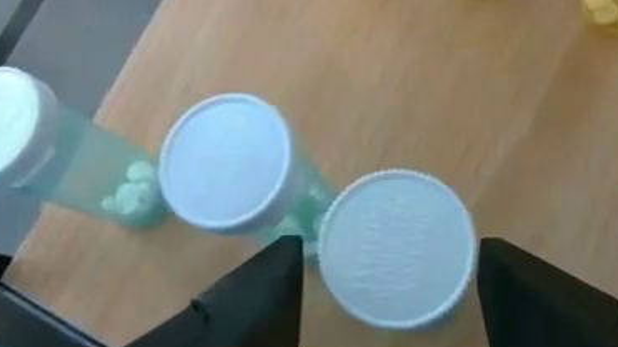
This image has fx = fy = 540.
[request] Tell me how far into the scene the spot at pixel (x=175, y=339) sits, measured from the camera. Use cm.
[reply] I'd estimate 6.6 cm.
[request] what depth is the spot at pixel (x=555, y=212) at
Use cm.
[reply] 13.8 cm, roughly.
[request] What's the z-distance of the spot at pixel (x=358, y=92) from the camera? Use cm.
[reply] About 16.4 cm.
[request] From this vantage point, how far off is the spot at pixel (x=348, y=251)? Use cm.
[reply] Looks like 8.8 cm.
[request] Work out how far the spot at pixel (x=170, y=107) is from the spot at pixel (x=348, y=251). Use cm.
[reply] Just about 11.2 cm.
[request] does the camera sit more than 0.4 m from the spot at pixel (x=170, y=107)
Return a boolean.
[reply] false
